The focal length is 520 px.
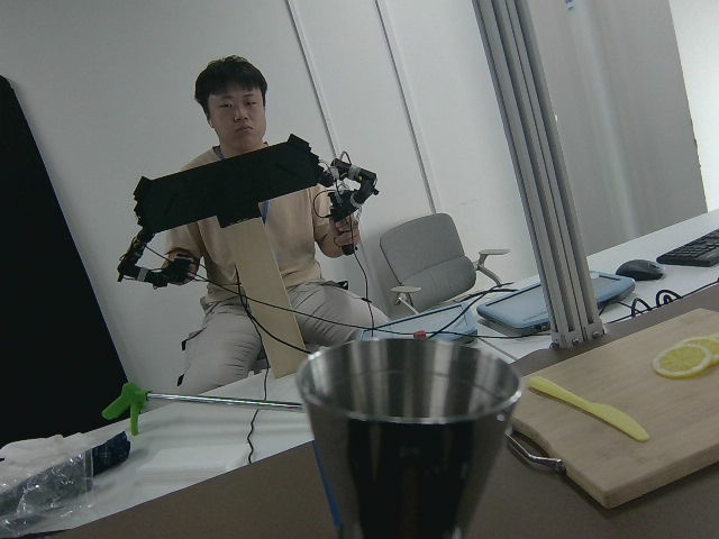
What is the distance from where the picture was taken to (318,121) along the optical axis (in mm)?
2518

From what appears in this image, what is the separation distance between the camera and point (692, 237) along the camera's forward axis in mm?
1423

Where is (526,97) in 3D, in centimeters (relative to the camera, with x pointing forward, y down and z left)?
(67.1, -22.5, -21.3)

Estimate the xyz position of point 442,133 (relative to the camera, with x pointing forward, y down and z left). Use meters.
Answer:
(2.686, -0.717, -0.421)

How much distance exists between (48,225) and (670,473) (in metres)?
2.410

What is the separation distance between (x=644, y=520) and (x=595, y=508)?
3.8 cm

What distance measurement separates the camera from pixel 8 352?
2.214m

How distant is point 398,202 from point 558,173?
1.992m

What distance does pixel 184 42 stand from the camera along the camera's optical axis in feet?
7.631

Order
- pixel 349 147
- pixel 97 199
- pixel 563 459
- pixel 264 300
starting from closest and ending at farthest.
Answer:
pixel 563 459 → pixel 264 300 → pixel 97 199 → pixel 349 147

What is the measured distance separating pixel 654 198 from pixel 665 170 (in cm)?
14.6

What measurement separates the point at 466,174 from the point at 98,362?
6.550 feet

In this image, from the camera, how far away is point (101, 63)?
224.9 cm

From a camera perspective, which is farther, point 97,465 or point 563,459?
point 97,465

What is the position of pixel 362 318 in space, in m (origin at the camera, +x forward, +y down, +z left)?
(1.499, 0.132, -0.006)

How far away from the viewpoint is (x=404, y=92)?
260.7cm

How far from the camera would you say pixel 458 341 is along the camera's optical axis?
1.132 meters

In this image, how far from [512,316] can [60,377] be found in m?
2.026

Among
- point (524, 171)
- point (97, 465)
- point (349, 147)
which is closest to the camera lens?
point (524, 171)

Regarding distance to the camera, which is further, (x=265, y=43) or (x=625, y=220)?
(x=625, y=220)

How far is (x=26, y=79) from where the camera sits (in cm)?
218.5

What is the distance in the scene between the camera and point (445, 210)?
2743 mm

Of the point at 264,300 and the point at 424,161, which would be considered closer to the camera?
the point at 264,300
